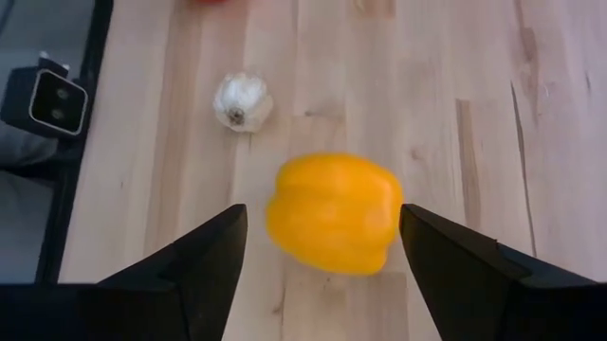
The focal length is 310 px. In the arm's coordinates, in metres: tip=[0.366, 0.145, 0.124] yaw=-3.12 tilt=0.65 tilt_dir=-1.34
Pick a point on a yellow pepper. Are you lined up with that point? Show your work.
Yellow pepper: pixel (331, 213)
Where the gripper would land if lowered vertically: (340, 232)
Gap right in the image ≈ -0.005 m
Gap up in the image ≈ 0.010 m
Image right, in the arm's axes = (cos(yaw), sin(yaw)) = (cos(-3.12), sin(-3.12)) = (-1.000, -0.022)
Image up, in the arm's axes = (-sin(yaw), cos(yaw)) = (0.022, -1.000)
Move = gap right · image right + gap up · image up = -0.005 · (-1.000, -0.022) + 0.010 · (0.022, -1.000) = (0.005, -0.010) m
Goal = tip + move = (0.366, 0.145) + (0.005, -0.010) = (0.371, 0.135) m
Length of the move = √(0.005² + (-0.010)²) = 0.011 m
Lined up (within 0.02 m)? 0.011 < 0.02, so yes
